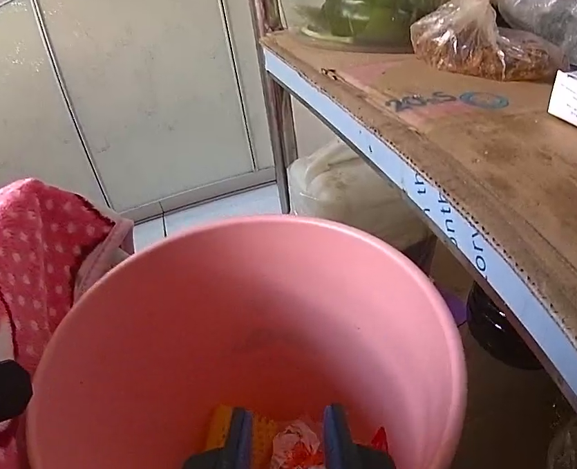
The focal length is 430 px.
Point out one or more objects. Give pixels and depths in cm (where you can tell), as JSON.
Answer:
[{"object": "yellow foam net", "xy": [260, 429]}, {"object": "pink bucket", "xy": [251, 295], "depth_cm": 30.2}, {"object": "green pepper", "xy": [374, 1], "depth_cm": 33.6}]

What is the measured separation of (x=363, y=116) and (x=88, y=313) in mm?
210

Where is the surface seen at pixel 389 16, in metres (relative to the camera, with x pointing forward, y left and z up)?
(0.336, -0.087, 0.197)

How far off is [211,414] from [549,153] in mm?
317

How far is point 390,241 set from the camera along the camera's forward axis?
0.527 meters

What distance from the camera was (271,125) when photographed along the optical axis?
57.2 centimetres

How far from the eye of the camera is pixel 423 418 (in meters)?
0.209

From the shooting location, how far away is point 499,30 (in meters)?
0.279

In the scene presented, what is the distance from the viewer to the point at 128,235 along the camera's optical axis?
37.0cm

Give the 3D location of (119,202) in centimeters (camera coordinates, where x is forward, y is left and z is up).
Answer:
(105.7, 44.1, 9.6)

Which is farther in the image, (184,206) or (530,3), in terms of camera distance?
(184,206)

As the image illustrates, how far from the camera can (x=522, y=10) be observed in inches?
11.16

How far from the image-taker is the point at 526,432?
0.418 meters

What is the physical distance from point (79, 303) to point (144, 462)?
0.392ft

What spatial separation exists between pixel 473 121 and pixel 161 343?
0.808 ft

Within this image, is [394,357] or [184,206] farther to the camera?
[184,206]

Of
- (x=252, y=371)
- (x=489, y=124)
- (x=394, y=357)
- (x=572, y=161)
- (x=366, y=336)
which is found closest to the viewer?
(x=572, y=161)

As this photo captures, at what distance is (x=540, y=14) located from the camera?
0.281 meters
